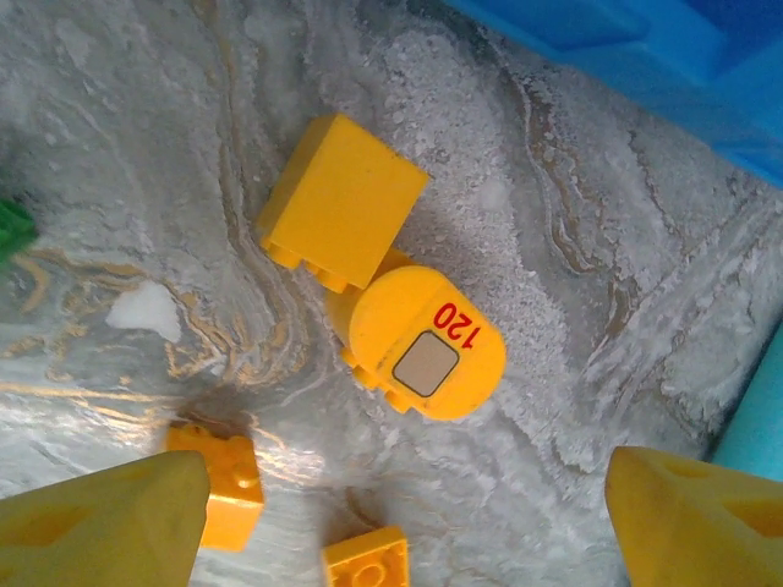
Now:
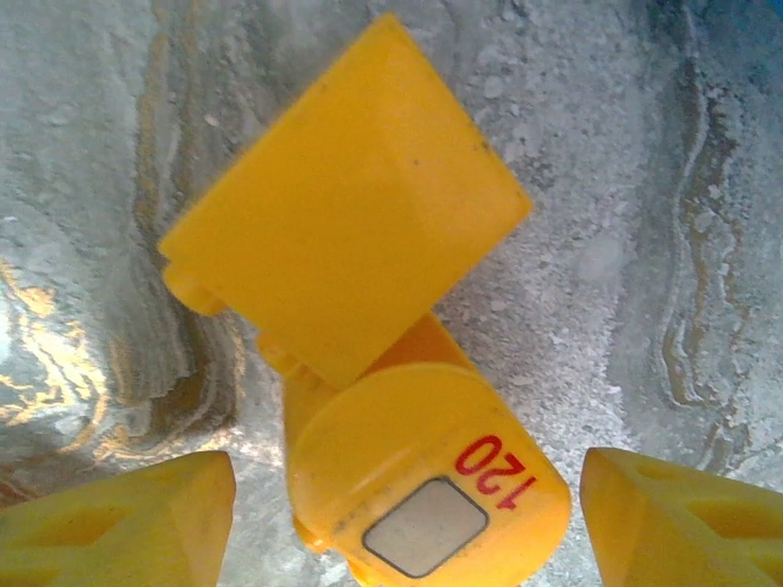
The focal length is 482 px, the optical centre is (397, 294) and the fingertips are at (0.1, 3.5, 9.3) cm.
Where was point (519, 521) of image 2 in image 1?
[476, 356]
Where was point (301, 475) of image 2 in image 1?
[356, 335]
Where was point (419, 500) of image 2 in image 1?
[418, 346]
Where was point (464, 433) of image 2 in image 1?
[434, 303]
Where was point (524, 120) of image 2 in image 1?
[420, 129]
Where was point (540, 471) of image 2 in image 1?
[480, 322]
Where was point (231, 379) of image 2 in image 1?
[300, 321]
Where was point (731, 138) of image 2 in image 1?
[546, 103]
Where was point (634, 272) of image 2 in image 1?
[516, 196]
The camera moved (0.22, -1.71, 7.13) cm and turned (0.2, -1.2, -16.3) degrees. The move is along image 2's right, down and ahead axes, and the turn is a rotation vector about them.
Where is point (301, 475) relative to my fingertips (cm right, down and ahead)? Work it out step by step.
Same point in image 1: (356, 335)
Lens distortion: small
Corrected for the turn = (356, 335) rotated by (-0.2, 1.2, 16.3) degrees = (356, 325)
Shift in y = 325 − 475 = -150 px
Pixels from centre = 325 − 294 = 31 px
Depth = (focal length × move down − pixels from centre × move ahead) ÷ shift = (482 × (-1.71) − 31 × 7.13) ÷ (-150) = (-824.22 − 221.03) ÷ (-150) = -1045.25 ÷ (-150) = 7.0 cm
Right of the camera = (x − centre x) × depth ÷ focal length = (301 − 397) × 7.0 ÷ 482 = -1.4 cm
Down from the camera = (y − centre y) × depth ÷ focal length = (475 − 294) × 7.0 ÷ 482 = 2.6 cm
From the fingertips = (right, down, depth) − fingertips = (-1.4, 2.6, 7.0) − (0.1, 3.5, 9.3) = (-1.5, -0.9, -2.3) cm
Is that point where the fingertips would close? no
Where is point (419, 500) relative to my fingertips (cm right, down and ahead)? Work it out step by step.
Same point in image 1: (418, 346)
Lens distortion: small
Corrected for the turn = (418, 346) rotated by (-0.2, 1.2, 16.3) degrees = (412, 353)
Shift in y = 353 − 500 = -147 px
Pixels from centre = 353 − 294 = 59 px
Depth = (focal length × move down − pixels from centre × move ahead) ÷ shift = (482 × (-1.71) − 59 × 7.13) ÷ (-147) = (-824.22 − 420.67) ÷ (-147) = -1244.89 ÷ (-147) = 8.5 cm
Right of the camera = (x − centre x) × depth ÷ focal length = (419 − 397) × 8.5 ÷ 482 = 0.4 cm
Down from the camera = (y − centre y) × depth ÷ focal length = (500 − 294) × 8.5 ÷ 482 = 3.6 cm
From the fingertips = (right, down, depth) − fingertips = (0.4, 3.6, 8.5) − (0.1, 3.5, 9.3) = (0.3, 0.1, -0.8) cm
Is that point where the fingertips would close? yes
